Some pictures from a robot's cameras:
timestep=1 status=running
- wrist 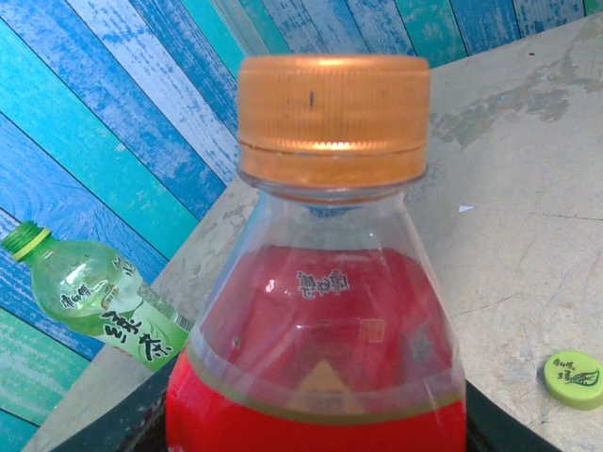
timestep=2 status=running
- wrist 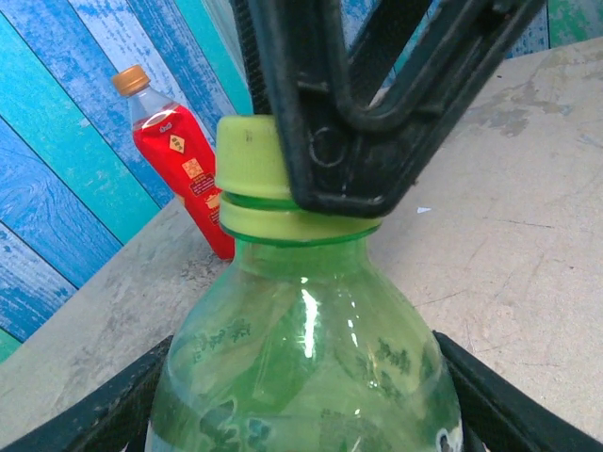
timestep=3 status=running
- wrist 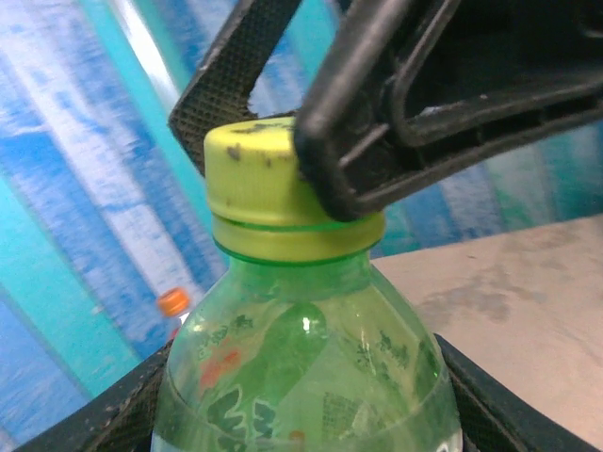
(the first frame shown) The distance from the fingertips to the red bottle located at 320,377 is 0.044 meters.
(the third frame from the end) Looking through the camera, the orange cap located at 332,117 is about 0.045 meters away.
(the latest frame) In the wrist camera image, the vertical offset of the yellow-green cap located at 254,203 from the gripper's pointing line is 0.050 meters up.
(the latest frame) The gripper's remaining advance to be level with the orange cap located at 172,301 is 0.225 meters.
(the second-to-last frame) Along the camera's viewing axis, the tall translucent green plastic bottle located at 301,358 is 0.063 meters out.
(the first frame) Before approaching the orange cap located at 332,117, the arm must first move 0.003 meters to the right and 0.064 meters up.
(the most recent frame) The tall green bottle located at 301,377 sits 0.032 meters from the gripper's fingertips.
